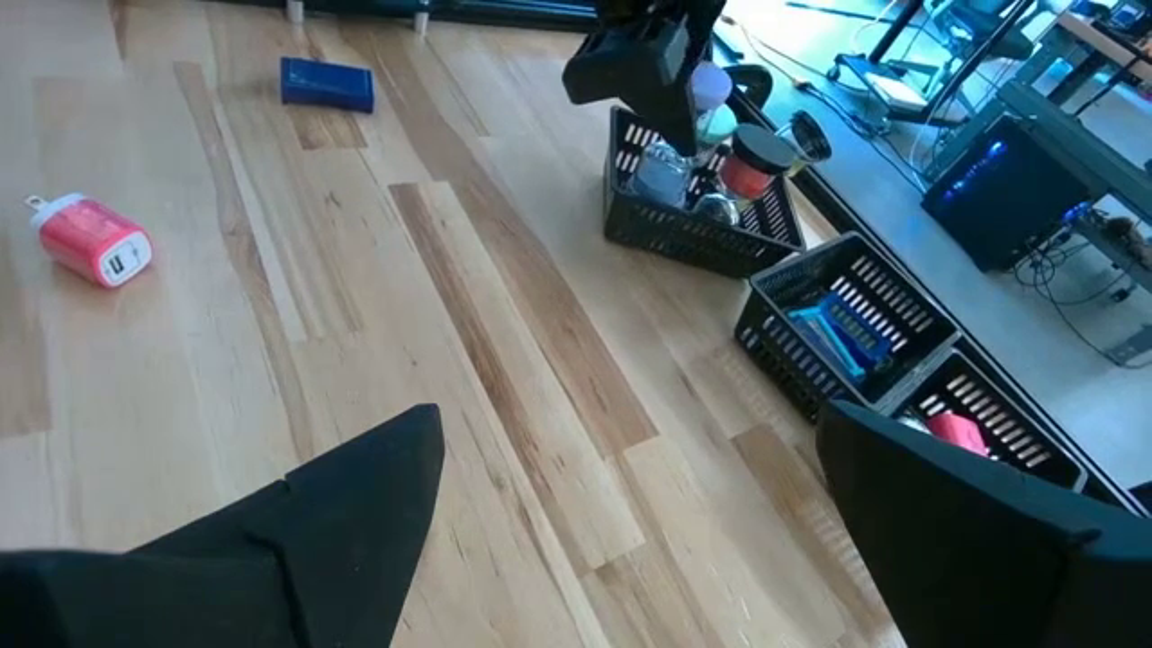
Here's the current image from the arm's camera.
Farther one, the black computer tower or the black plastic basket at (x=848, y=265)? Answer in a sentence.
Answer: My answer is the black computer tower.
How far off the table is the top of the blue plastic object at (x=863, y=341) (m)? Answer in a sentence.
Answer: Its top is 0.018 m up.
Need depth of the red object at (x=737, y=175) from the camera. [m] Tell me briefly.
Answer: 0.405 m, roughly.
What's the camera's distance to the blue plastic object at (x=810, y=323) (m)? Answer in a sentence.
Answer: The camera is 0.436 m from the blue plastic object at (x=810, y=323).
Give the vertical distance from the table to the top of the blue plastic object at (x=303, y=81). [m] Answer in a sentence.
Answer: It reaches 0.018 m.
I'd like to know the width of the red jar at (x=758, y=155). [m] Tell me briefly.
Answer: Something like 0.049 m.
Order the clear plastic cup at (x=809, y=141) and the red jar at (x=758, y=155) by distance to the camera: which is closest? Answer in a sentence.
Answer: That would be the red jar.
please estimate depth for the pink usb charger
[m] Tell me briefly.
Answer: Approximately 0.267 m.
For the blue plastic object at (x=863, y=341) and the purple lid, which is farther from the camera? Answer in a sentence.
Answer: The blue plastic object is further.
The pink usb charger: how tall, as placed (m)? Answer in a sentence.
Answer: It's 0.031 m tall.
